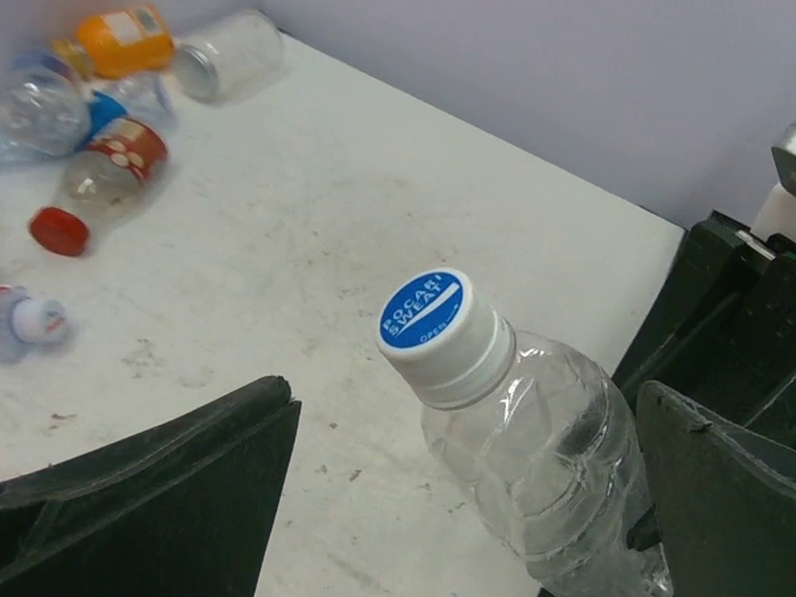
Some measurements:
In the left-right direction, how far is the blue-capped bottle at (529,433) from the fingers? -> right by 0.7 inches
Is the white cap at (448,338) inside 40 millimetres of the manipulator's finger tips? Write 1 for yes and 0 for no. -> 1
